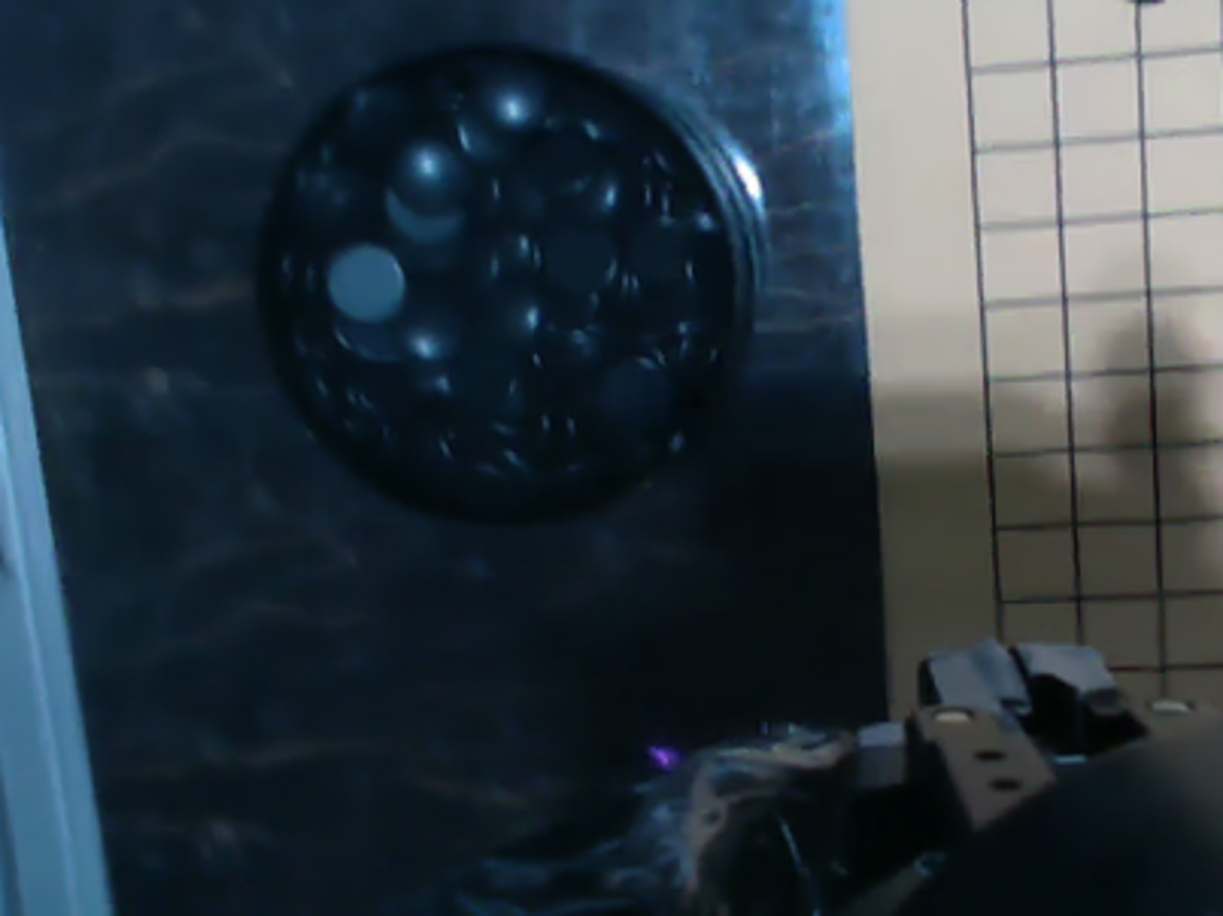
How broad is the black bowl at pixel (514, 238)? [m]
~0.129 m.
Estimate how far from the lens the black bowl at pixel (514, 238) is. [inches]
~14.4 in.
